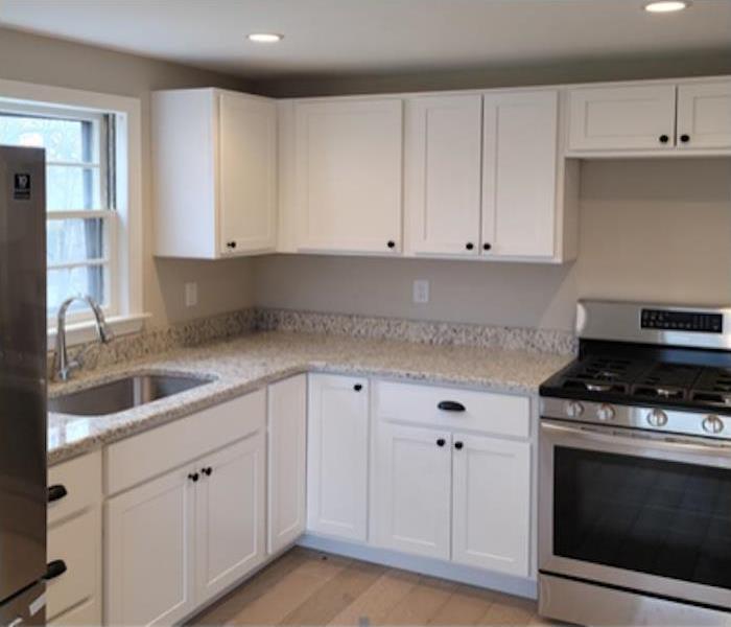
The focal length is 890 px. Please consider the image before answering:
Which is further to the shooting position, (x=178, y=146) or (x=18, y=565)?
(x=178, y=146)

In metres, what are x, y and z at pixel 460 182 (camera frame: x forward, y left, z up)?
(3.72, -0.39, 0.55)

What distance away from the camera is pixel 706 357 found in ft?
11.8

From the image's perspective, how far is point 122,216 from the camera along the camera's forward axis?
3695 millimetres

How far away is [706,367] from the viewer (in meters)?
3.56

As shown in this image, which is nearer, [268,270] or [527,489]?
[527,489]

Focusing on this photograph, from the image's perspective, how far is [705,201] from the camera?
3.60m

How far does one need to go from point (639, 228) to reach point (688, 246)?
0.21 m

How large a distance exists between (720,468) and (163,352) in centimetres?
227

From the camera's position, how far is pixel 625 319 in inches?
146

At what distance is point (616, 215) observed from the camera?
377 cm

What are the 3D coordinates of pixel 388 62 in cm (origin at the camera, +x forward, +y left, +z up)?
(370, -10, 104)

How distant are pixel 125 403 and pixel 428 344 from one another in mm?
1413

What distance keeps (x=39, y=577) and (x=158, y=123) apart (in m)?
2.11

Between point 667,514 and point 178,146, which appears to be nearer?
point 667,514

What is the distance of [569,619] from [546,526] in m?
0.35

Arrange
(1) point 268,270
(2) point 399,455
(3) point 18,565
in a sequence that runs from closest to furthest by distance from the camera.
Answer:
(3) point 18,565 → (2) point 399,455 → (1) point 268,270

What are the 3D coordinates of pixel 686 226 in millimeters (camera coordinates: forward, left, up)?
(3650, -1314, 357)

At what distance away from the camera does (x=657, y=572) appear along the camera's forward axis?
3.13 m

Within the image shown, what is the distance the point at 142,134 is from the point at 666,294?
7.48ft

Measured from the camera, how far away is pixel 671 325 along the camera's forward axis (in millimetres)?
3635

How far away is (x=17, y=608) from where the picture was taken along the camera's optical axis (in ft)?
7.02

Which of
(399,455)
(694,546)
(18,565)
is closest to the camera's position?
(18,565)
